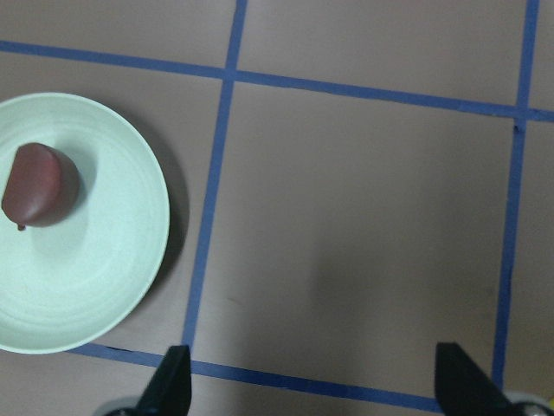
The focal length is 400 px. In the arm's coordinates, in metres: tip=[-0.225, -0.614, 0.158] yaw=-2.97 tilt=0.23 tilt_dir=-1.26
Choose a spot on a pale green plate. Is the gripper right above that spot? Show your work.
Pale green plate: at (75, 275)
Spot straight below the gripper: (302, 307)
Offset right in the image ≈ -0.183 m
Offset up in the image ≈ 0.027 m
Image right, in the arm's axes = (cos(yaw), sin(yaw)) = (cos(-2.97), sin(-2.97)) = (-0.985, -0.171)
Image up, in the arm's axes = (-sin(yaw), cos(yaw)) = (0.171, -0.985)
Move = offset right × image right + offset up × image up = -0.183 × (-0.985, -0.171) + 0.027 × (0.171, -0.985) = (0.185, 0.005) m
Goal = tip + move = (-0.225, -0.614) + (0.185, 0.005) = (-0.040, -0.609) m
Distance to move = √(0.185² + 0.005²) = 0.185 m
Lined up (within 0.02 m)? 0.185 ≥ 0.02, so no
